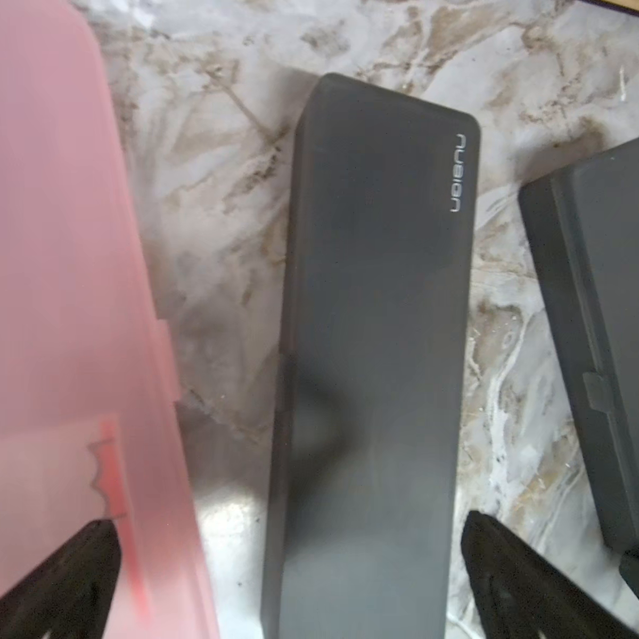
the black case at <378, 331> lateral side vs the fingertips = right
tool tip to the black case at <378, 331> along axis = 49 mm
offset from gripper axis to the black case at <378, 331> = 30 mm right / 32 mm up
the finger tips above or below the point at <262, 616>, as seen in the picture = above
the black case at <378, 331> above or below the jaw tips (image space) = above
